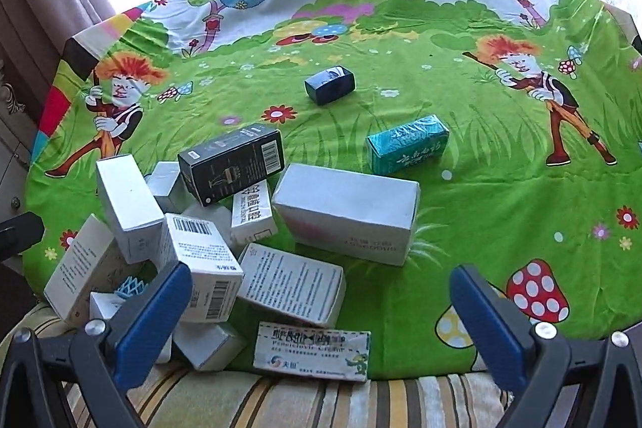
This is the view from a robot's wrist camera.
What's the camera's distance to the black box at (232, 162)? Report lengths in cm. approximately 23.9 centimetres
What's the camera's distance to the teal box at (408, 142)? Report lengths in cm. approximately 24.7 centimetres
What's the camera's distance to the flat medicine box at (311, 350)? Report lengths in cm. approximately 16.9 centimetres
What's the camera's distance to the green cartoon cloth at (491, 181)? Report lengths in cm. approximately 24.8 centimetres
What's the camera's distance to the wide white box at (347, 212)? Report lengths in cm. approximately 17.8 centimetres
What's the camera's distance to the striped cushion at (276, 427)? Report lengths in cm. approximately 12.5 centimetres
